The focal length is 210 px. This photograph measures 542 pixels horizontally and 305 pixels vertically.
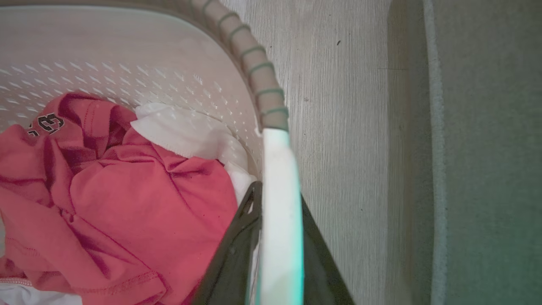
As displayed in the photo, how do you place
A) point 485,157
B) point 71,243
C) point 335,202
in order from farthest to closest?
point 335,202 > point 71,243 > point 485,157

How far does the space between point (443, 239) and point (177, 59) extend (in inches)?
8.26

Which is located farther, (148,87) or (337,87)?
(337,87)

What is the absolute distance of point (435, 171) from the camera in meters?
0.150

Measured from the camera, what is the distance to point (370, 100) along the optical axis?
0.275m

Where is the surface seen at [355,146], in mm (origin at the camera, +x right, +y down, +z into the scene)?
(110, -5, 269)

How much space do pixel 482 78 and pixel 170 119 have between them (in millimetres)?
204

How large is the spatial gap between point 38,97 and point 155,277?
18.0 centimetres

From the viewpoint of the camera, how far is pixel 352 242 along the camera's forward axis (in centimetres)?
25.2

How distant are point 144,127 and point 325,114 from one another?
211 millimetres

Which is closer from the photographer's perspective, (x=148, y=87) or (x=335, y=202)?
(x=148, y=87)

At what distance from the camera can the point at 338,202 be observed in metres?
0.260

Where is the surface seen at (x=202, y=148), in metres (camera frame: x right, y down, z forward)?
(-0.055, -0.002, 0.168)

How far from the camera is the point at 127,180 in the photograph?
0.512 feet

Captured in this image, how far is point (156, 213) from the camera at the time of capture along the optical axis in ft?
0.500

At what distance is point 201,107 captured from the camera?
0.166 m

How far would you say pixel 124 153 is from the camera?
17.0 centimetres

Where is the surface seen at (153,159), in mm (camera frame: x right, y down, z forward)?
(-92, 8, 165)

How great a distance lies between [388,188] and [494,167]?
16.0cm

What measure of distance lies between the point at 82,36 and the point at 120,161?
8.9 cm

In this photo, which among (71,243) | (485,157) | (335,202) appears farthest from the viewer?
(335,202)

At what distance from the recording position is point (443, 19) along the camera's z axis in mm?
142
